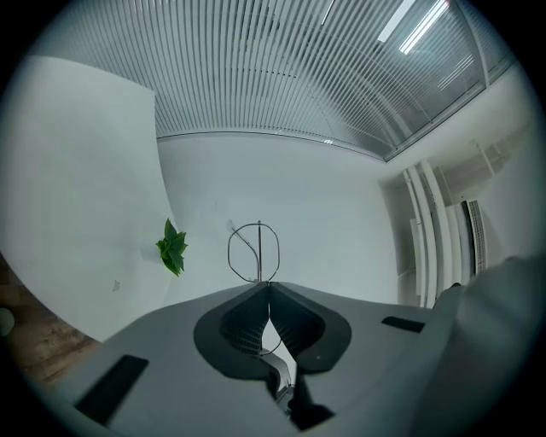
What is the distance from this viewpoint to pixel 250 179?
0.775 m

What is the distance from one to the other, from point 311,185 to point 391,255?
111.2 centimetres

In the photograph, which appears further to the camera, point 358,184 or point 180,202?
point 358,184

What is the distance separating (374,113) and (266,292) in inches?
37.32

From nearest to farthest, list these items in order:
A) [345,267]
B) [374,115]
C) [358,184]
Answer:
[374,115]
[345,267]
[358,184]

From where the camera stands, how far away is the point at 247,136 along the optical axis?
0.608 metres

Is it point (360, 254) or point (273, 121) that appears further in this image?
point (360, 254)

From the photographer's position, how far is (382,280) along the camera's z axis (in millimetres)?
902

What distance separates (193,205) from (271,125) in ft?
2.001

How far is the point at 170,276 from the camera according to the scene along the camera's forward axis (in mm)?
460

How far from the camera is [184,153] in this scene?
1.948 feet

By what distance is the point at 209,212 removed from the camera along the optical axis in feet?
2.189

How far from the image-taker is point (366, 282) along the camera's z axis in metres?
0.838

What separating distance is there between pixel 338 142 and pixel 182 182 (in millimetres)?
995

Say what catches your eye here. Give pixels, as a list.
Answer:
- glasses (258, 252)

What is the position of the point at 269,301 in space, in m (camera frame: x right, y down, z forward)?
(-0.004, 0.069, 0.095)

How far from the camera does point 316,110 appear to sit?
524mm

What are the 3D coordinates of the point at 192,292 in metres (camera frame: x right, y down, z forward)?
(-0.410, 0.377, 0.533)
